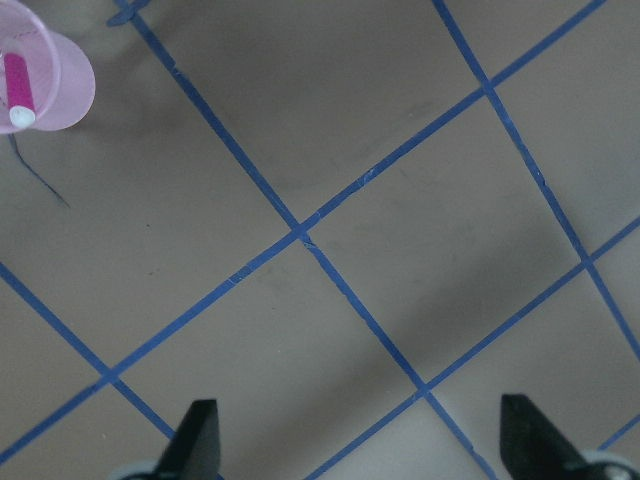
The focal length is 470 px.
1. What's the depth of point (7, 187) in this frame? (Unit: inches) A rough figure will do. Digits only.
16
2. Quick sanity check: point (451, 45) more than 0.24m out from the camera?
yes
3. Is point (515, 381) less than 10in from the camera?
no
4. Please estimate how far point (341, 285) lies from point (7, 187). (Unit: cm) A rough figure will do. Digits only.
33
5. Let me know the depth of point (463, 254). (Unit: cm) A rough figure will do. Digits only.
51
